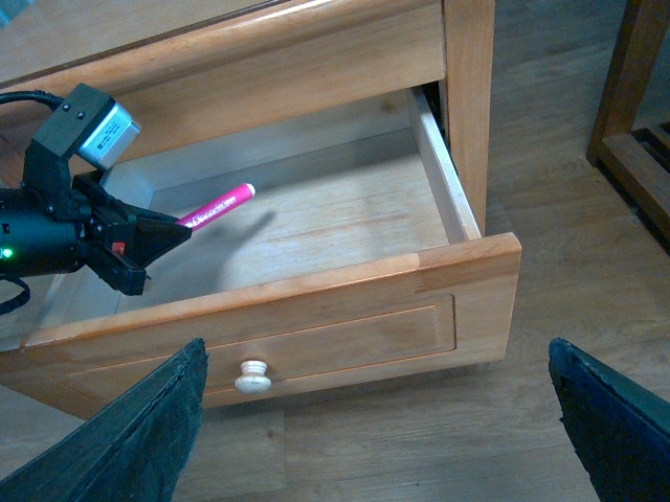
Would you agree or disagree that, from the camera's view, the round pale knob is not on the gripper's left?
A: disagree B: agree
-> A
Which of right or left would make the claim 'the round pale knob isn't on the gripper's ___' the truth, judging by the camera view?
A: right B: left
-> A
